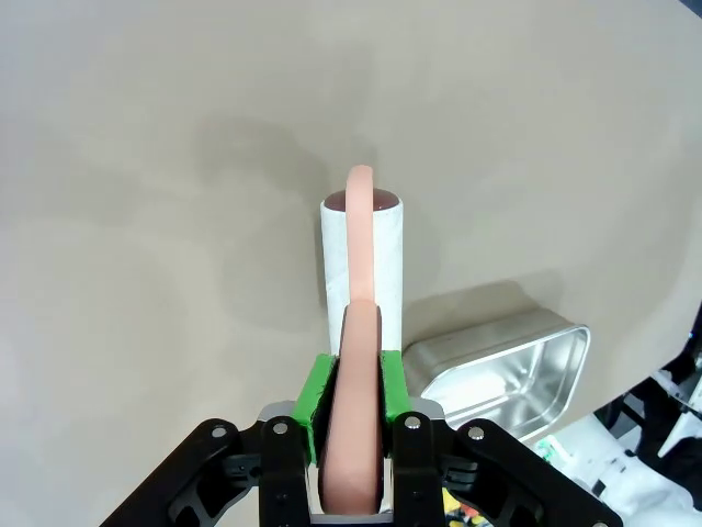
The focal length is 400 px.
In this photo, does the point at (625, 175) lie less than 50 centimeters from the point the shot was taken from? True or false?

True.

Distance from camera: which is greater, the point at (623, 320) or the point at (132, 469)?

The point at (623, 320).

Tell me how far it is between the point at (409, 62) and the point at (570, 112).

16.0 centimeters.

Please determine how far apart the point at (625, 175) and the point at (623, 320) are.

20.4 centimeters.

What's the depth to the point at (75, 89)?

17.2 centimeters.

